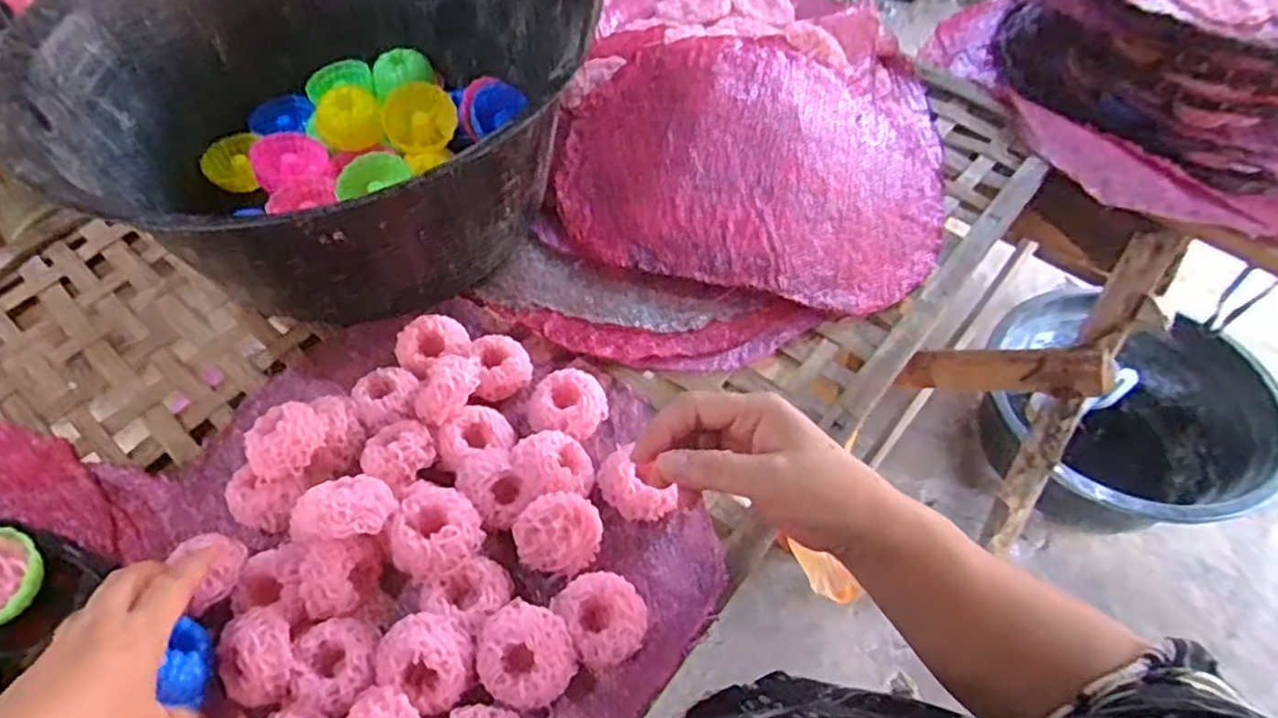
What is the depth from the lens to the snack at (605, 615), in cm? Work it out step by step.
Opposite edges: (580, 574), (628, 659)
True span across the line of sight ≈ 5.6 cm
Apparent span = √((628 - 580)² + (659 - 574)²) = 98 px
Focal length ≈ 700 px
Depth = focal length × true span / apparent span = 700 × 5.6 / 98 = 40.0 cm
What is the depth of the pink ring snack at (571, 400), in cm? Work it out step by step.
Opposite edges: (523, 406), (609, 406)
True span across the line of sight ≈ 5.9 cm
Apparent span = 609 - 523 = 86 px
Depth = focal length × true span / apparent span = 700 × 5.9 / 86 = 48.0 cm
